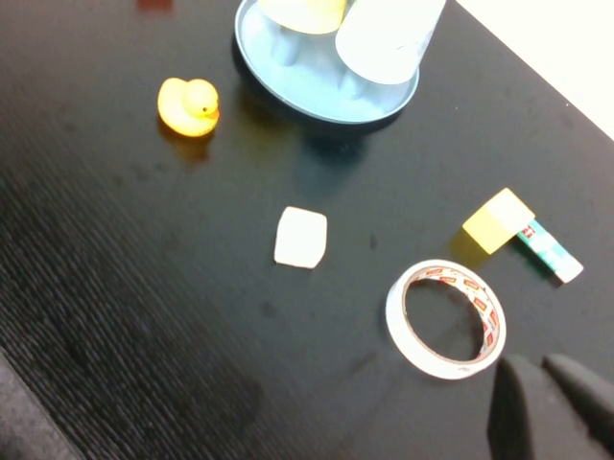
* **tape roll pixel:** (445, 316)
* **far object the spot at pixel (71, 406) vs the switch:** no switch in view
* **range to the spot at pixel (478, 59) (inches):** 26.6
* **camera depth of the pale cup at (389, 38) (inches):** 19.4
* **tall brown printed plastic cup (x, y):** no tall brown printed plastic cup in this image
